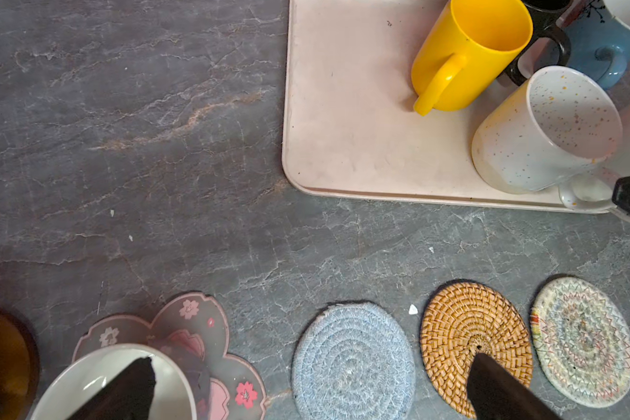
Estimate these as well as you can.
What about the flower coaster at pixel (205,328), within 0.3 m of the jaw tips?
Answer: Yes
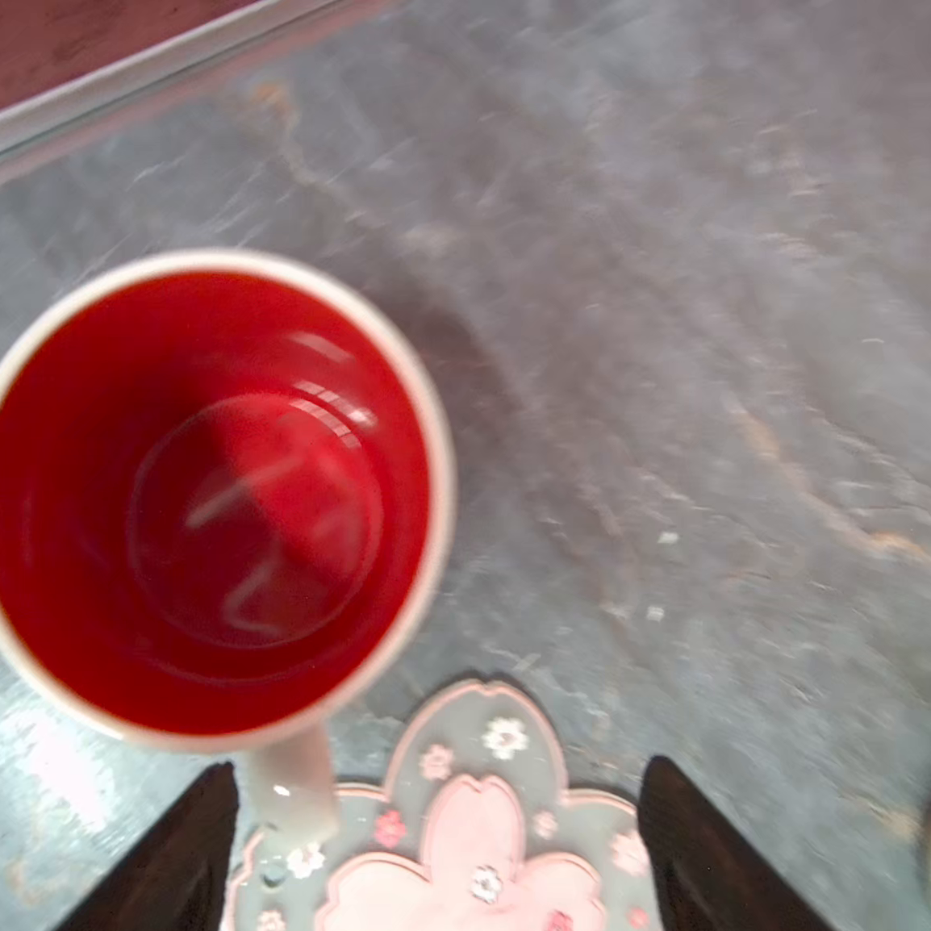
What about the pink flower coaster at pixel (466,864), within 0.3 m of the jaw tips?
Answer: Yes
